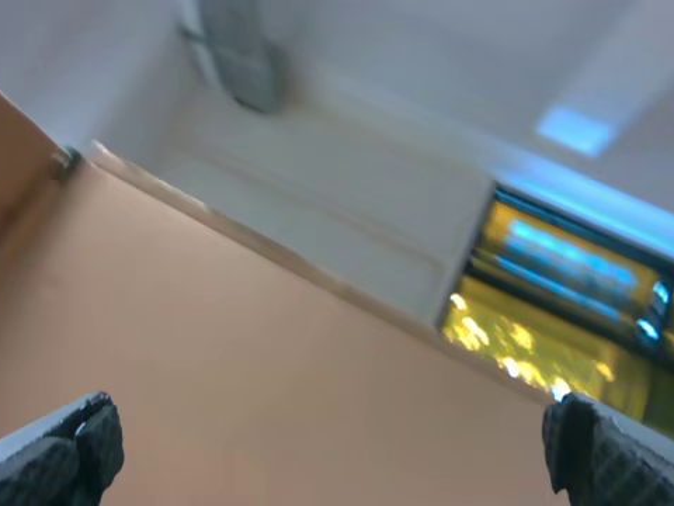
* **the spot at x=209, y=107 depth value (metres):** 2.84
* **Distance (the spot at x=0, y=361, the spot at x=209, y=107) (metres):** 2.37
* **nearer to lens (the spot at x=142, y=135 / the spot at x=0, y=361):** spot at x=0, y=361
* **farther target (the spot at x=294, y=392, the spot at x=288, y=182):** spot at x=288, y=182
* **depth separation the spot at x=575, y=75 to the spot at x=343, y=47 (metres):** 0.55
